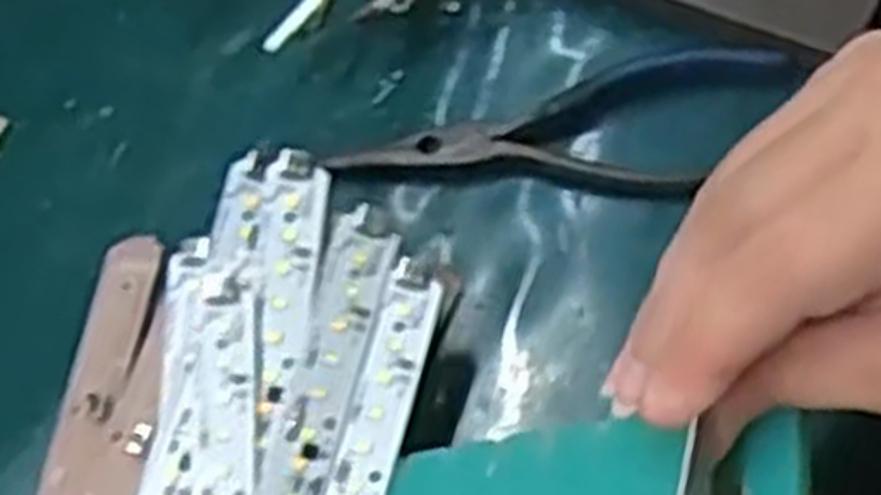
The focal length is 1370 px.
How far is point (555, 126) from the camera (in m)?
0.42
